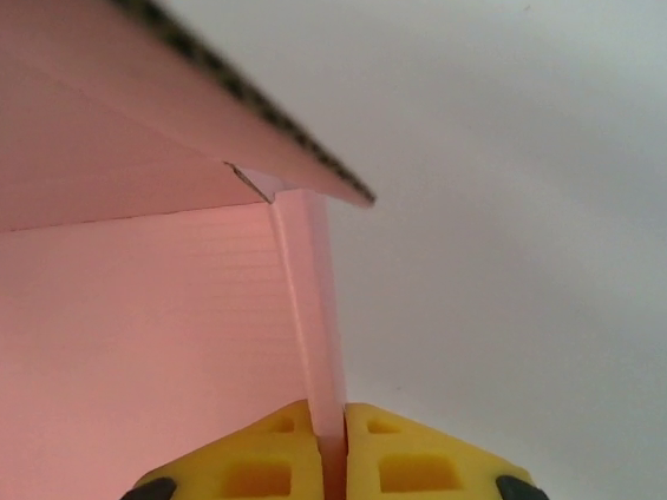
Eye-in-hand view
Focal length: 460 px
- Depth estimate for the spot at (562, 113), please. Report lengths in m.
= 0.267
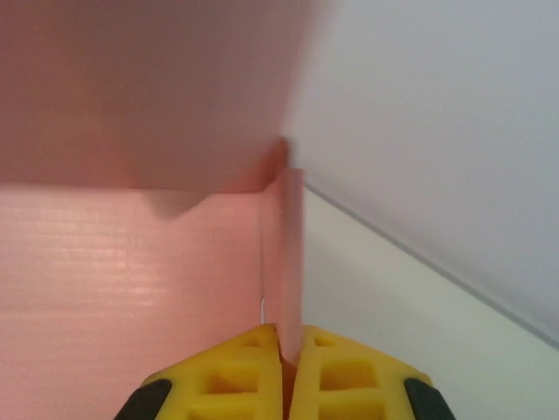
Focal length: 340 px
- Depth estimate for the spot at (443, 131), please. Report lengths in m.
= 0.480
